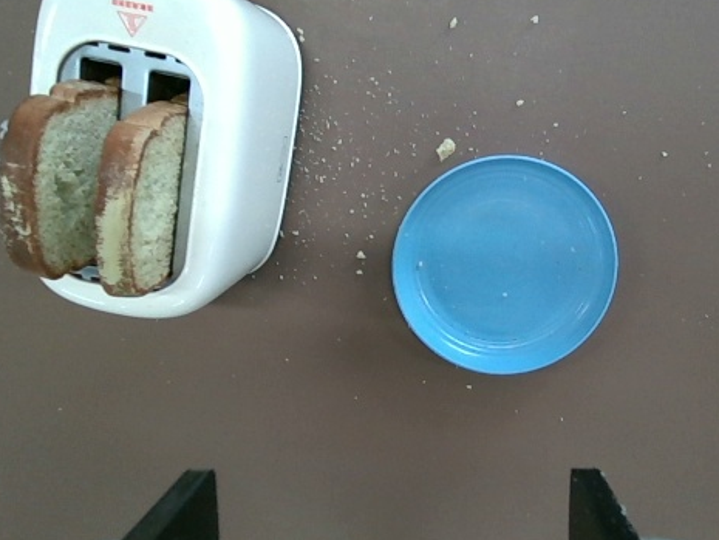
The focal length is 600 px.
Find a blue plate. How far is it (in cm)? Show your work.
Pixel: (506, 249)
Edges: (393, 264), (617, 264)
Apparent size = 617 − 393 = 224 px
Actual size ≈ 19.7 cm
Distance from the camera = focal length × actual size / apparent size = 600 × 19.7 / 224 = 52.8 cm
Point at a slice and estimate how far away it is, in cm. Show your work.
Pixel: (51, 141)
Edges: (35, 272), (66, 82)
Apparent size = √((66 − 35)² + (272 − 82)²) = 193 px
Actual size ≈ 10.5 cm
Distance from the camera = focal length × actual size / apparent size = 600 × 10.5 / 193 = 32.6 cm
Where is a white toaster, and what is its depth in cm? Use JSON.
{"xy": [155, 25], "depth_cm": 34.9}
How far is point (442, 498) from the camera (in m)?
0.602
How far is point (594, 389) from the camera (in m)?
0.576
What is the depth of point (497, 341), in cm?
55.8
